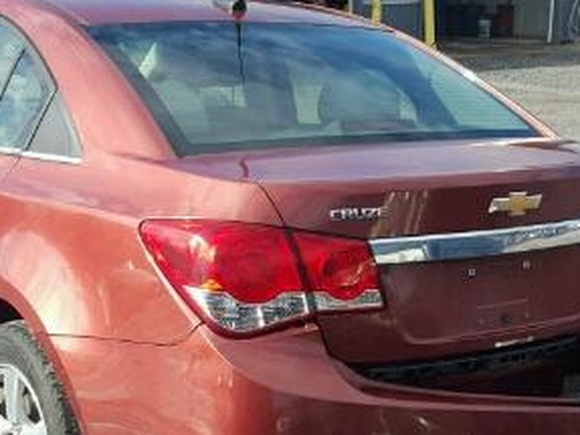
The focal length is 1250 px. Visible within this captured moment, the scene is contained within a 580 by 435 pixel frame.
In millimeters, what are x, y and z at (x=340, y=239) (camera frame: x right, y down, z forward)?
(121, 54, 2995)

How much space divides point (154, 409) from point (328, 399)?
1.46 ft

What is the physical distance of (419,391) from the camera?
304 cm

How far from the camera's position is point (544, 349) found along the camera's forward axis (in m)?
3.38

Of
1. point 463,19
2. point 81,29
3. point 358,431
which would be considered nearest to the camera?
point 358,431

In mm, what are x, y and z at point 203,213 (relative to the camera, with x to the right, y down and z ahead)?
(-209, -9, 3014)

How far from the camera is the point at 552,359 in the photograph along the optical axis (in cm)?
342

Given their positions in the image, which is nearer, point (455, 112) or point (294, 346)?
point (294, 346)

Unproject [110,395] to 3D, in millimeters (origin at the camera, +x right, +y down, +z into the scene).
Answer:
(-457, 451, 3141)

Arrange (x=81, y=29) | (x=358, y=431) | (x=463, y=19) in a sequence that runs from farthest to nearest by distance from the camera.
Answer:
(x=463, y=19), (x=81, y=29), (x=358, y=431)

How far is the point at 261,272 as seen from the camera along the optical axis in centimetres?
294

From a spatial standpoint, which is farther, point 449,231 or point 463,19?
point 463,19

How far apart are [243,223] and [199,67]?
3.17 ft

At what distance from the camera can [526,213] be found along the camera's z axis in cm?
326

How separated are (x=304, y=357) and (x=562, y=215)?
874 millimetres

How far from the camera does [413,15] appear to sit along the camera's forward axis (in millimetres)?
28165

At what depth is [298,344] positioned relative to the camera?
295 centimetres

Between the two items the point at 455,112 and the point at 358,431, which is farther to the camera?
the point at 455,112

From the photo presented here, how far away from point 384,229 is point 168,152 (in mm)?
655

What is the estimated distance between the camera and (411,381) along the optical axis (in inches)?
123

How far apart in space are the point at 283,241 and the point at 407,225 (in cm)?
32

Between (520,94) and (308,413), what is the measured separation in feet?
62.8

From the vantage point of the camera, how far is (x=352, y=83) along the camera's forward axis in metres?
3.97
